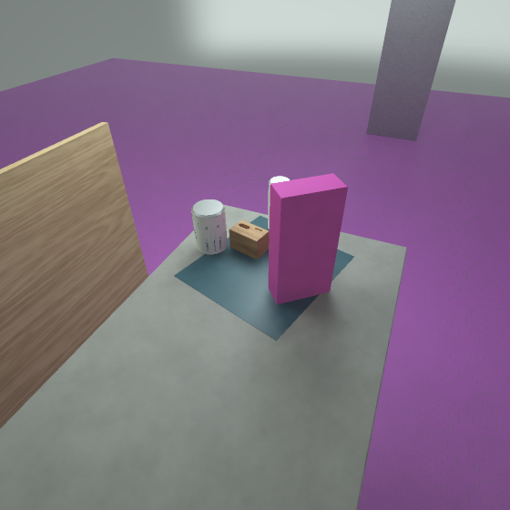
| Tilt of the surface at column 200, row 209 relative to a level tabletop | 2° |
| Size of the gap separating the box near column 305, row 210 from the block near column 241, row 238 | 94 mm |
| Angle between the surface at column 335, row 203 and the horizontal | 90° |
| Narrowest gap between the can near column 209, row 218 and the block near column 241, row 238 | 7 mm |
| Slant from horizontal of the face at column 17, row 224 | 90° |
